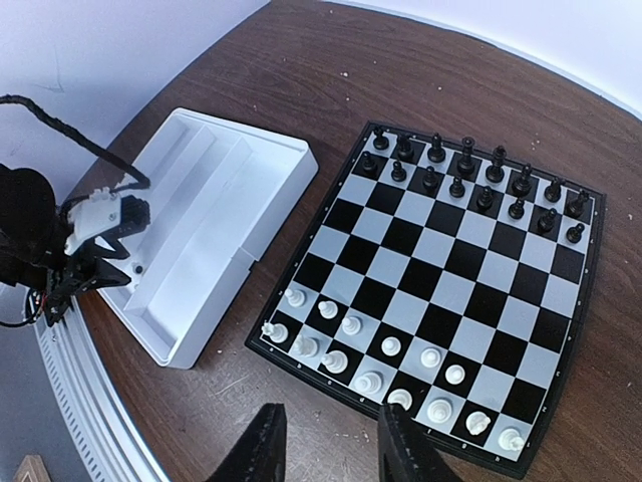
The white tray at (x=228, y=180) lies to the gripper's left.
To be level with the board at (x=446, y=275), the gripper must still advance 186 mm.
Lining up the fingers on the black chessmen at (x=435, y=153) means moving them 109 mm to the right and 35 mm up.
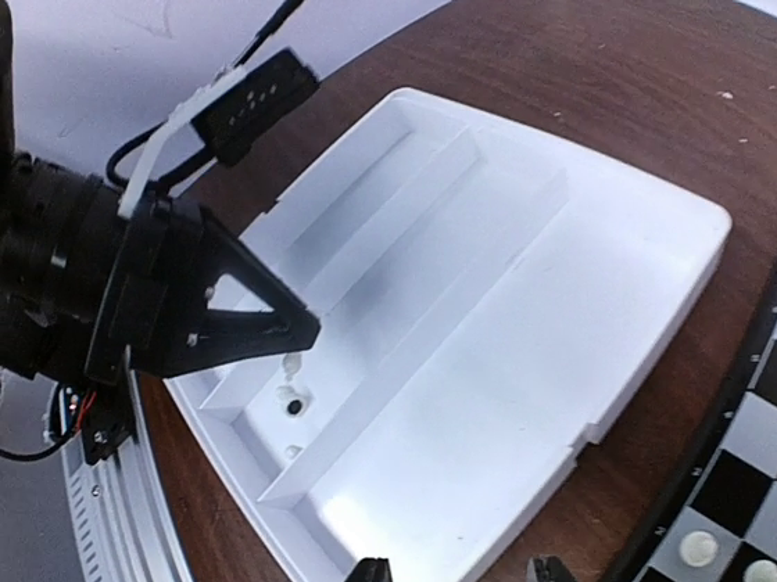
The white plastic tray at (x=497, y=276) lies to the gripper's right.
To be level with the white plastic tray, the gripper must still advance 202 mm.
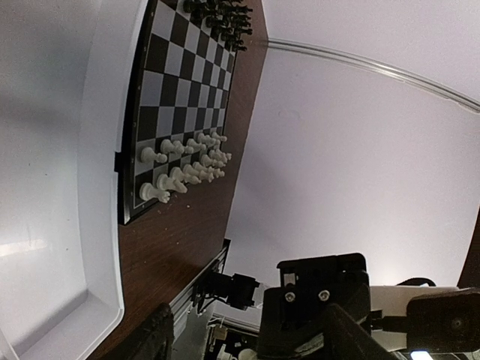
The tiny white plastic chessman at (x=148, y=155) lies to the gripper's left.
To be level with the board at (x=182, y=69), the gripper must still advance 213 mm.
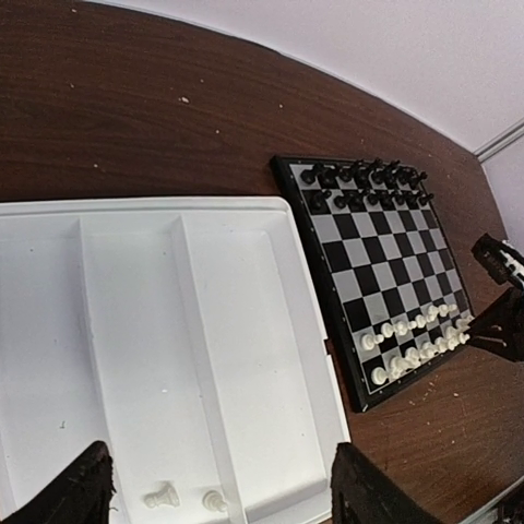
The white plastic tray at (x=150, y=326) lies to the gripper's left.
To be level with the white plastic tray, the gripper must still advance 176 mm.
